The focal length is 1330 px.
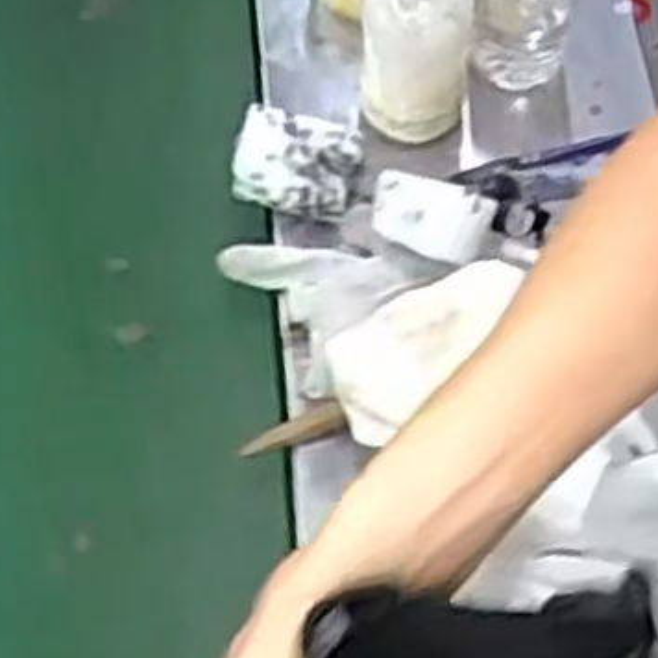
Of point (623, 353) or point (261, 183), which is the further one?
point (261, 183)

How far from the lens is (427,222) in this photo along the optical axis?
668 millimetres

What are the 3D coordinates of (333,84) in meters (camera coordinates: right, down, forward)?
(0.003, -0.145, 0.795)

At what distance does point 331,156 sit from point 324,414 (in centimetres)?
15.1

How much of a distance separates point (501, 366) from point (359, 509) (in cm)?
6.7

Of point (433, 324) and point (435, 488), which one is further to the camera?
point (433, 324)

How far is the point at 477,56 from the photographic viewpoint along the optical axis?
0.780 meters

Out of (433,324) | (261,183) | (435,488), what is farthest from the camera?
(261,183)

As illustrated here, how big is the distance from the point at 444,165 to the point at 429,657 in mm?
410

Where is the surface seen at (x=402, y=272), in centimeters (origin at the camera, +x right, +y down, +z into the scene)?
(3.8, -2.9, 68.3)

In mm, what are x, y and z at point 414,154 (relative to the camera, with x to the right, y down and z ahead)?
(50, -101, 774)

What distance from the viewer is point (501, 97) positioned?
31.15 inches

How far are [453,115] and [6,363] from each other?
28.1cm

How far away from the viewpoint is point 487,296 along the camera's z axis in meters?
0.632

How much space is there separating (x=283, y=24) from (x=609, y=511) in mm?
369

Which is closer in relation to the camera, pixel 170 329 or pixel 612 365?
pixel 612 365

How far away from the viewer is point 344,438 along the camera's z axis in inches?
26.56

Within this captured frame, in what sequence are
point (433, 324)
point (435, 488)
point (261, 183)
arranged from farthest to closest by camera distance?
point (261, 183)
point (433, 324)
point (435, 488)

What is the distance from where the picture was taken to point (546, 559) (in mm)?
627

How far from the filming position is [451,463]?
445 millimetres

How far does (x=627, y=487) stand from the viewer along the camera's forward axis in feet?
2.053

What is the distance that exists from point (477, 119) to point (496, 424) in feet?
1.242

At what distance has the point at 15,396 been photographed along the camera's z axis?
732 mm
